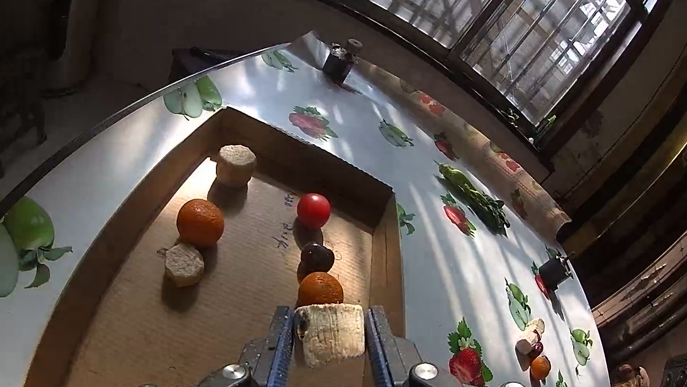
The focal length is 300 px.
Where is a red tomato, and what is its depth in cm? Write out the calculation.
Location: (313, 210)
Edges: (313, 193), (313, 229)
Size in pixels = 229 − 193 = 36 px
True size ≈ 3.1 cm
Distance = focal length × true size / size in pixels = 300 × 3.1 / 36 = 25.8 cm
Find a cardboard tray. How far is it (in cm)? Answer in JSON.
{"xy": [119, 330], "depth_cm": 14.0}
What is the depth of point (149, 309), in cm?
15.8
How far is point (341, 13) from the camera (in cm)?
97.3
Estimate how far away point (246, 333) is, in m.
0.181
